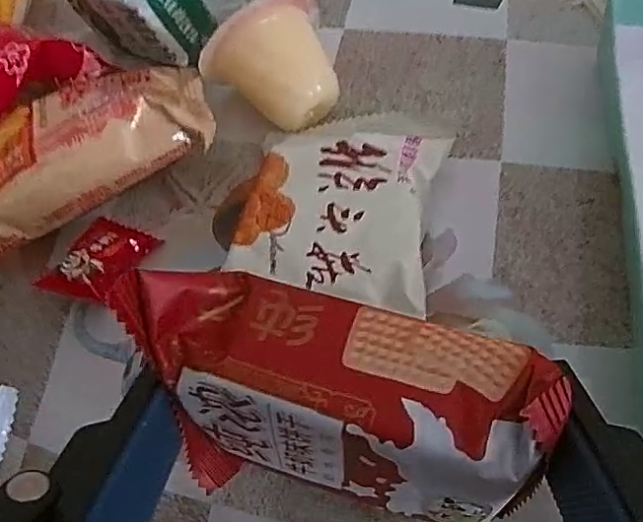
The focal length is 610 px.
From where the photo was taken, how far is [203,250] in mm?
197

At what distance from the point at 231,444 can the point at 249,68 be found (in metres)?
0.129

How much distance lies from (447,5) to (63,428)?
21.6cm

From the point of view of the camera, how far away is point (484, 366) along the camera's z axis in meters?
0.096

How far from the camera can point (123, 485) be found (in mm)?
83

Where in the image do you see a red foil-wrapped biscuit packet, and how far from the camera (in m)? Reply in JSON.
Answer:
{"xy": [354, 413], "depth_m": 0.094}

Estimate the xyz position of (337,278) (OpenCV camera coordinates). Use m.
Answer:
(0.004, 0.005, 0.165)

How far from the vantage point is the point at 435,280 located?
0.178 meters

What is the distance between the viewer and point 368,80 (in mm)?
220

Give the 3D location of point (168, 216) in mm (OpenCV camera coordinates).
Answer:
(-53, -15, 206)

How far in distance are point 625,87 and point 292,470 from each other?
0.175m

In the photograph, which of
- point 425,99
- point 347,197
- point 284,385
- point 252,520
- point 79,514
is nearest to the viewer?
point 79,514

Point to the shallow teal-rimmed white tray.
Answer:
(634, 181)

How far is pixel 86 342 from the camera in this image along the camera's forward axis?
0.615 feet

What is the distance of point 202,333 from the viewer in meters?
0.103

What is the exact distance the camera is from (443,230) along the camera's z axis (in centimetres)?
18.5

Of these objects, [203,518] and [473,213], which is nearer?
[203,518]

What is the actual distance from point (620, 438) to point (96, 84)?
0.190 metres

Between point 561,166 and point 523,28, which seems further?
point 523,28
